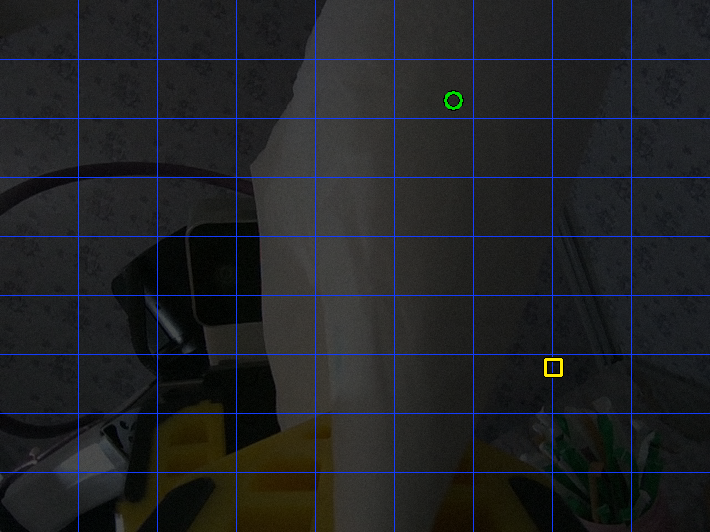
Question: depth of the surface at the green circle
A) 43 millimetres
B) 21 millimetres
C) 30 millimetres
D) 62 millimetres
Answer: D) 62 millimetres

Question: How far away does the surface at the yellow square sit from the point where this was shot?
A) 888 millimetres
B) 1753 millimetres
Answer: A) 888 millimetres

